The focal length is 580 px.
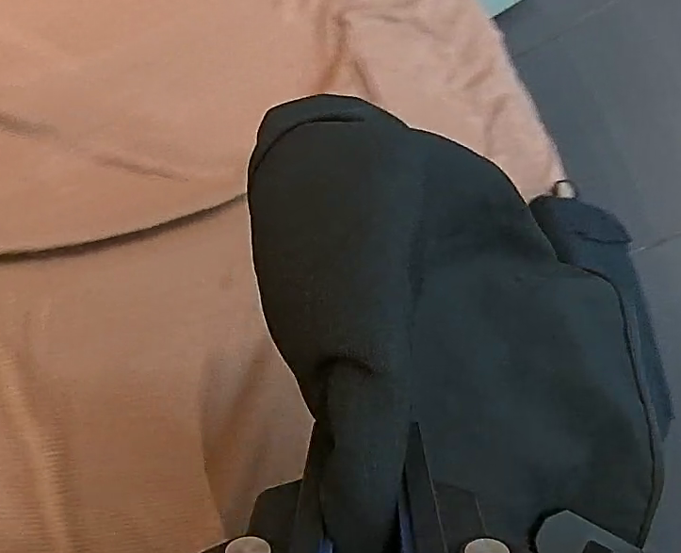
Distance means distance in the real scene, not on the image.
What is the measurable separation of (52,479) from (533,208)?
0.546 meters

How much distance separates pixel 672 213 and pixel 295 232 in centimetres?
152.2

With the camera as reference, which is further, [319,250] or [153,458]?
[153,458]

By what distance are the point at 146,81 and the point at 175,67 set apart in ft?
0.093

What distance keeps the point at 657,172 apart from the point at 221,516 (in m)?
1.501

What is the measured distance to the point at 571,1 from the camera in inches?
59.97

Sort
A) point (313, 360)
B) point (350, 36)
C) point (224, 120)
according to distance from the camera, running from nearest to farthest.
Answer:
point (313, 360)
point (224, 120)
point (350, 36)

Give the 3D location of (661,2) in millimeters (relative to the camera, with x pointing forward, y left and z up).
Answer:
(1343, -914, 792)

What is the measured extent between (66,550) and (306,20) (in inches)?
16.06

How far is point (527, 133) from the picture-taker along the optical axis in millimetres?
738

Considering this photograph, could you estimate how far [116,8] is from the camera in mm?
282

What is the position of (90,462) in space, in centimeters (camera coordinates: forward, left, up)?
(18.7, 9.0, -6.6)

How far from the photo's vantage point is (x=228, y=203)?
0.948ft

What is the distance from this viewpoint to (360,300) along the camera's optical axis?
0.371ft

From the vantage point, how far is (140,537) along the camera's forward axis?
189 mm

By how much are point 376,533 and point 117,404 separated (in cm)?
14.4

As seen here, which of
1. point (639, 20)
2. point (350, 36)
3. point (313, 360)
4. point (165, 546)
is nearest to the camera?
point (313, 360)

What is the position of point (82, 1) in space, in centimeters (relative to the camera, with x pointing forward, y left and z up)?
(26.5, 13.9, 14.8)

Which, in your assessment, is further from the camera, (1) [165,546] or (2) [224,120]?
(2) [224,120]

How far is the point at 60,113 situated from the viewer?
232mm

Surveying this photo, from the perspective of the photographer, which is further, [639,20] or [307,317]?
[639,20]

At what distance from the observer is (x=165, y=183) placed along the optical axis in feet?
0.864

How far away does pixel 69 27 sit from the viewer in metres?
0.252
